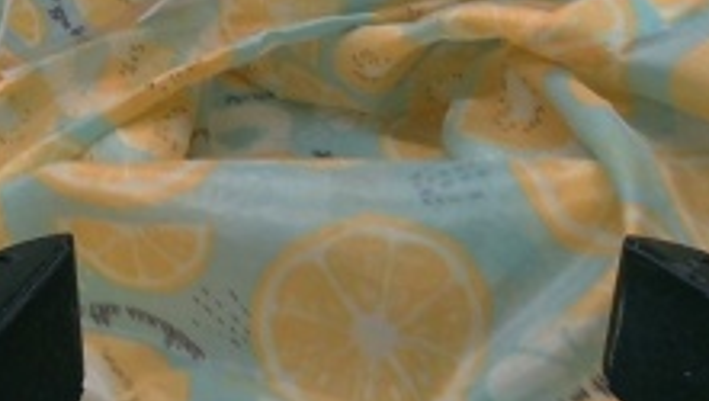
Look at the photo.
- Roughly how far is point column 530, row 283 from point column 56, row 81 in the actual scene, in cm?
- 17.9 cm.
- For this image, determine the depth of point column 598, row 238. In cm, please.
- 15.2 cm.
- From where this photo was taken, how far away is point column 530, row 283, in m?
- 0.152 m.
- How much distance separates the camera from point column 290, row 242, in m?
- 0.150 m.
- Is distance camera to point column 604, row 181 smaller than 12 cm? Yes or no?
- No.
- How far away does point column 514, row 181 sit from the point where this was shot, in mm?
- 153 mm.
